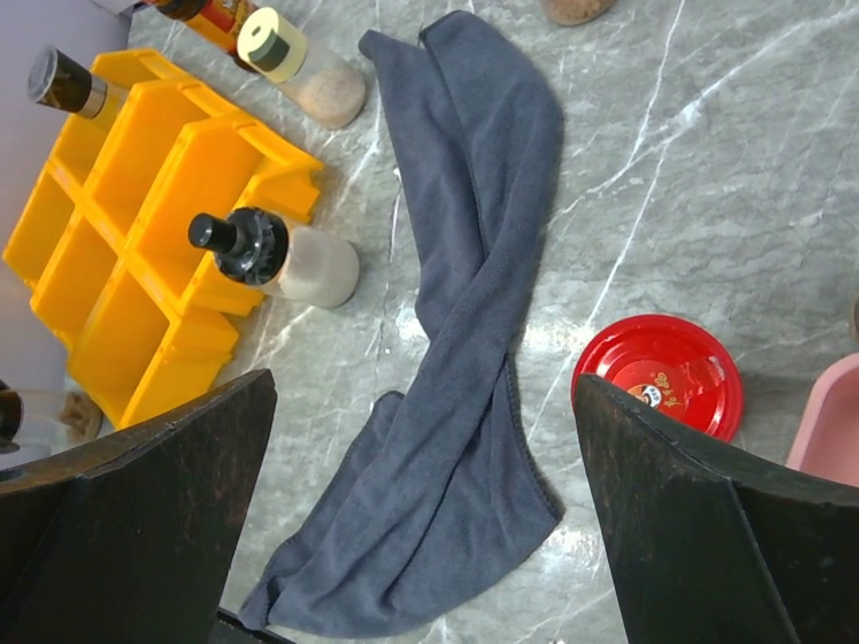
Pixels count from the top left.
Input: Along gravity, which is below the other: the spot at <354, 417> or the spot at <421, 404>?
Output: The spot at <354, 417>
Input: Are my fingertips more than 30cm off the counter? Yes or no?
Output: No
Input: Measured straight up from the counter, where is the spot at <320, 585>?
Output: 1.8cm
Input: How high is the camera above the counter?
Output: 36.5cm
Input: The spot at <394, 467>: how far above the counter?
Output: 2.3cm
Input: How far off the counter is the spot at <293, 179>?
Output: 4.1cm
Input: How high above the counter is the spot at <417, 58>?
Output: 1.5cm
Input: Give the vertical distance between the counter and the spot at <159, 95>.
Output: 6.2cm
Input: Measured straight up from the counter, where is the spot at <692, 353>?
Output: 13.5cm
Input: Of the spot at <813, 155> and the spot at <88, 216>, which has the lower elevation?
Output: The spot at <813, 155>
